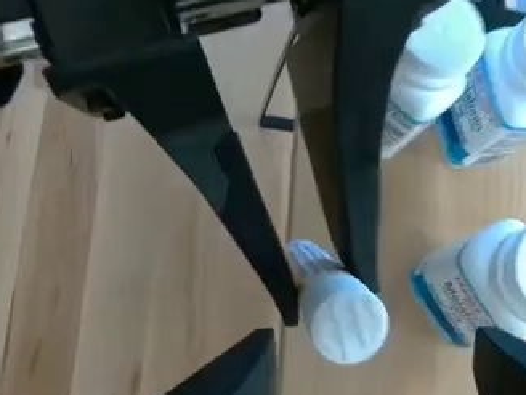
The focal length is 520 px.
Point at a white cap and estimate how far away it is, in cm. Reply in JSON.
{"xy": [343, 309], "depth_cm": 10.2}
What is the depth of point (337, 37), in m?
0.11
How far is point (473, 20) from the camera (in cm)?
20.5
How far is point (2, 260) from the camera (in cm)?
34.8
